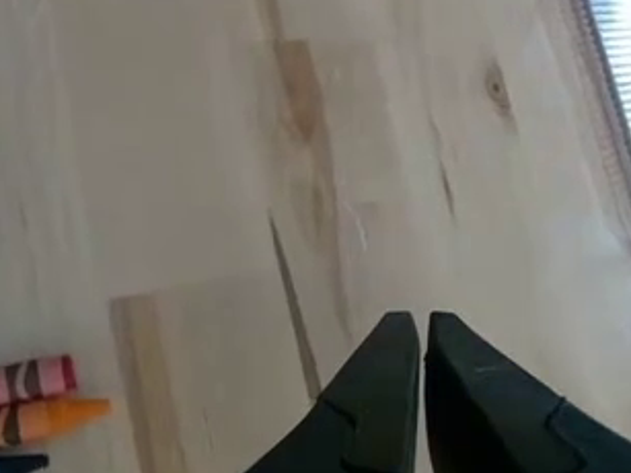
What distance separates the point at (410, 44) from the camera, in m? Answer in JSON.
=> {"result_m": 0.206}
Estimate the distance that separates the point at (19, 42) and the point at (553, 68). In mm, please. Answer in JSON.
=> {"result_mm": 163}
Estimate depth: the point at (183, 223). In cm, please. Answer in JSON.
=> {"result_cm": 17.3}
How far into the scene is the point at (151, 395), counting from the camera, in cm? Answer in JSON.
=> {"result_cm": 16.2}
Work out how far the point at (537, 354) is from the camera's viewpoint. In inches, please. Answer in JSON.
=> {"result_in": 7.8}
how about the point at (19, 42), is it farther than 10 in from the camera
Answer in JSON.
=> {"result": false}
